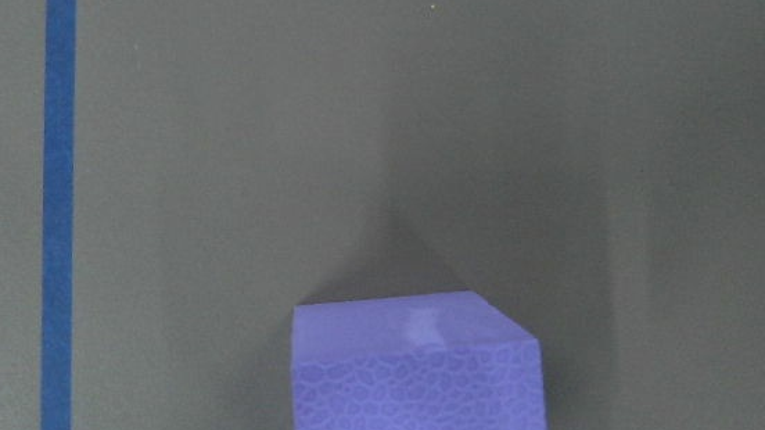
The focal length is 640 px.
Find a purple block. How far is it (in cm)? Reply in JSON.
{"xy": [419, 389], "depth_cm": 15.8}
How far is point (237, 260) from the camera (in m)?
0.218
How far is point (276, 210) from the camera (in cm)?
21.8
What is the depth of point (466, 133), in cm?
21.9
